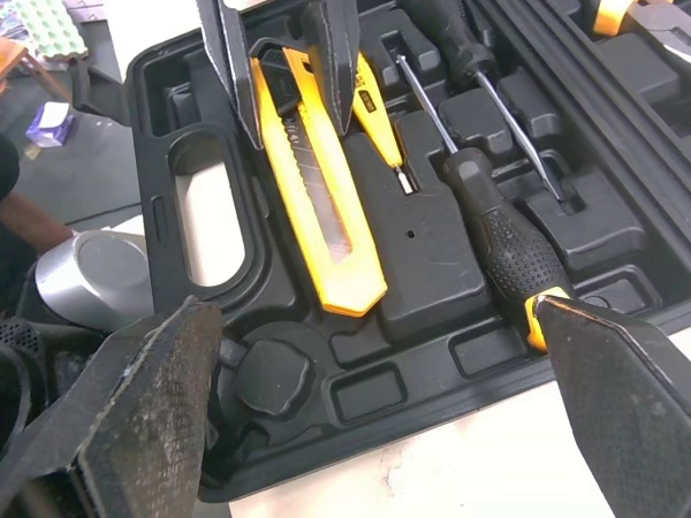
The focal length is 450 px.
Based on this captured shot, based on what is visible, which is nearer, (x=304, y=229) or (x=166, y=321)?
(x=166, y=321)

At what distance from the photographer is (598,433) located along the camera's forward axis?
0.254 feet

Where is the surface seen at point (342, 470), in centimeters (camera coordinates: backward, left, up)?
(-15.8, 0.1, -7.5)

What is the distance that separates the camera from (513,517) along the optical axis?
0.469 feet

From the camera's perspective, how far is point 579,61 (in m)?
0.193

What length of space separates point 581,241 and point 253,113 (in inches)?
5.46

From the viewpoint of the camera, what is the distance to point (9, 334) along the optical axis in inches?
9.73

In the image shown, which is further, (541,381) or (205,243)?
(205,243)

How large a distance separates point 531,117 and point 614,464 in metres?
0.155

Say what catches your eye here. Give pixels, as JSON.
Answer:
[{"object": "yellow end cap", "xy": [536, 325]}]

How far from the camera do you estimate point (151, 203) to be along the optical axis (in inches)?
7.71

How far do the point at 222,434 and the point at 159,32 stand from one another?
0.264 meters

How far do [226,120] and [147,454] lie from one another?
184 millimetres

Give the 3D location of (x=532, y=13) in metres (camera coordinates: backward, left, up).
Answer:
(-0.211, -0.088, 0.116)

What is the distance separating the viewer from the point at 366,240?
0.172 meters

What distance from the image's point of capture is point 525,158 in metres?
0.190

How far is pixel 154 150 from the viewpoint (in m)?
0.211

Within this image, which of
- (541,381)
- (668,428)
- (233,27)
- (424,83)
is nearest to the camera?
(668,428)
